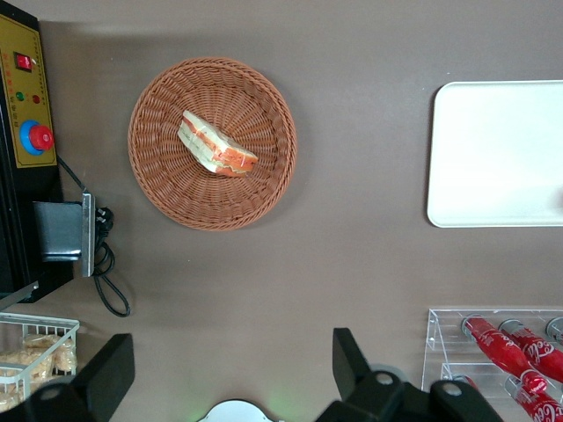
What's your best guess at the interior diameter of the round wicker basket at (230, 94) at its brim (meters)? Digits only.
0.27

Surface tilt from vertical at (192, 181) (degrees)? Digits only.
78

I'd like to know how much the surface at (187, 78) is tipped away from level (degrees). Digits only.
57

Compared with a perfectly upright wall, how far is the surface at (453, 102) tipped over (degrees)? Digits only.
90

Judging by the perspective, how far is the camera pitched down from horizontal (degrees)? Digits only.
79

